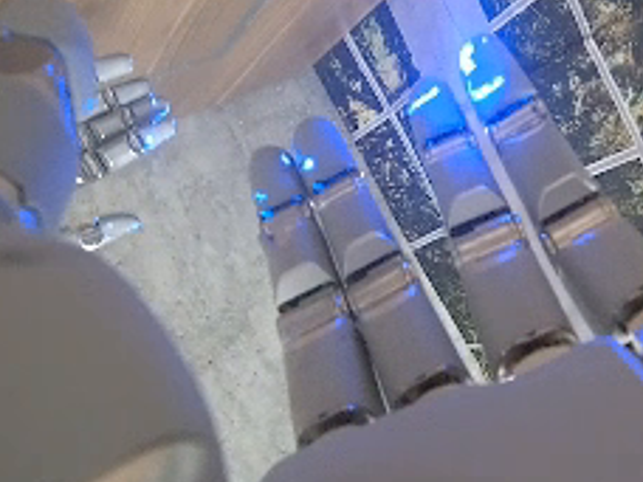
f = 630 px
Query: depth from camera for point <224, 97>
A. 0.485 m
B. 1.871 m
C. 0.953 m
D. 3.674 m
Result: C
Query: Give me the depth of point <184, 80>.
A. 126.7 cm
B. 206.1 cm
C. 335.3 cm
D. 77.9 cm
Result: D
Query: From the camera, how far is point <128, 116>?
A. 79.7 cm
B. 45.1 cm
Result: B
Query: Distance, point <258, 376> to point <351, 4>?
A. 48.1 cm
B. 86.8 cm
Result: A
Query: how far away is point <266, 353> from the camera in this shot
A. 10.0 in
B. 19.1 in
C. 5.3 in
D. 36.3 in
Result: D
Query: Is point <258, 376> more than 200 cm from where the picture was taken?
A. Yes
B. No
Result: B
